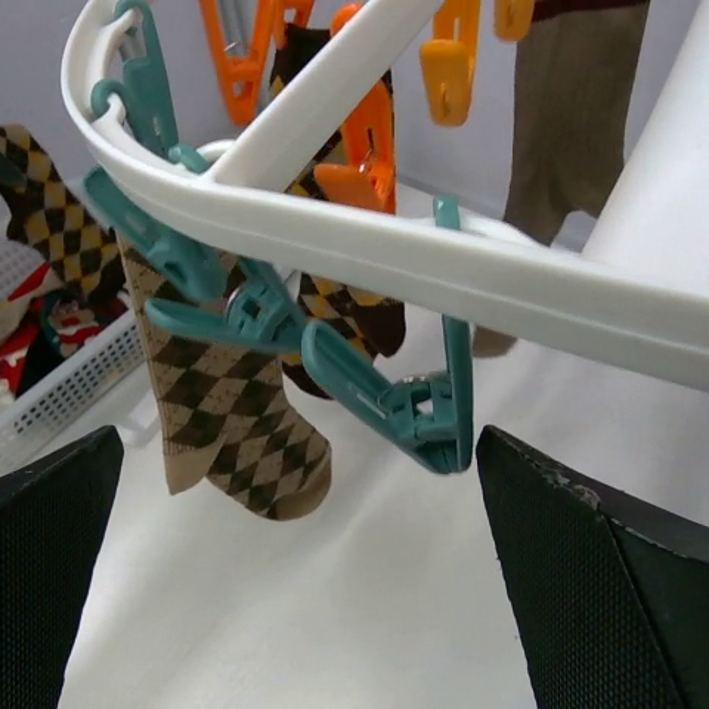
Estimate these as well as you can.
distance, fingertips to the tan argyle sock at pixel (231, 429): 19.9 cm
